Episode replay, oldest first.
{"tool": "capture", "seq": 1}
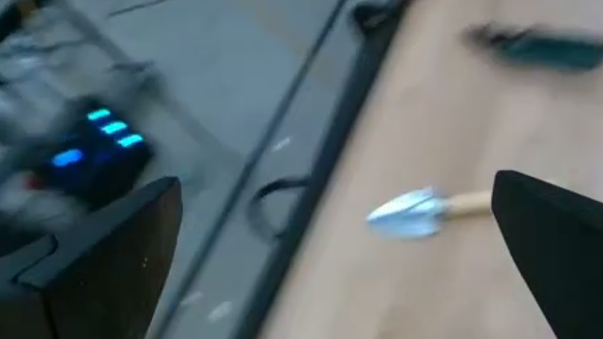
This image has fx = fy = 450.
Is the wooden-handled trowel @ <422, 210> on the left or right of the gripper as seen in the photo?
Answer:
right
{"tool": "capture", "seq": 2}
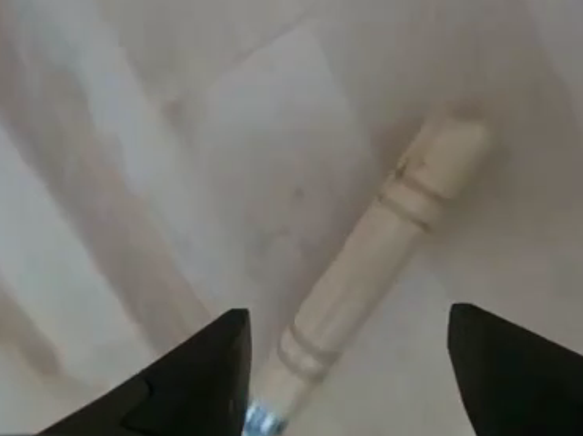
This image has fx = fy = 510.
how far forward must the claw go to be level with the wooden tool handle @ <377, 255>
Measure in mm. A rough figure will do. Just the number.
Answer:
27
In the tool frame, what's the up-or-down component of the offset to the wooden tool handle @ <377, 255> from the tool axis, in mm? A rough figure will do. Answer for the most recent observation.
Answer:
up by 4
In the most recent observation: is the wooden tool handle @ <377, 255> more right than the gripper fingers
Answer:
yes
